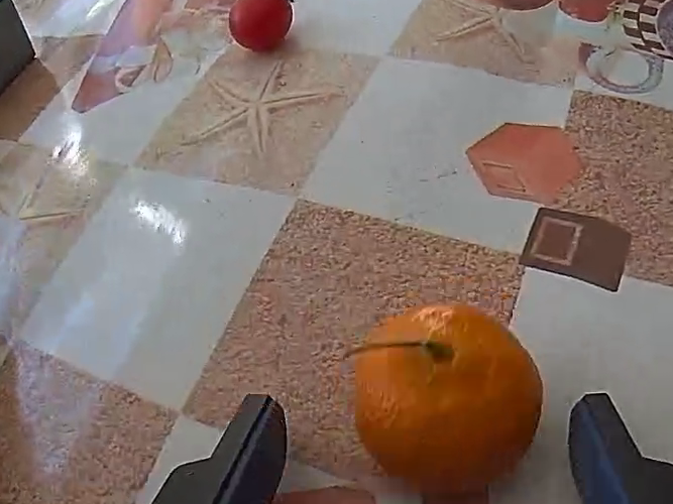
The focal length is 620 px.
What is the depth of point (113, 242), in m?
0.16
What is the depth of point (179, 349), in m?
0.14
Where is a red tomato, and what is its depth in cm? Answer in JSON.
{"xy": [259, 19], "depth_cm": 20.1}
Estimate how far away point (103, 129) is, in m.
0.19
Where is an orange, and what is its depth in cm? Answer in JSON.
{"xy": [445, 387], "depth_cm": 10.4}
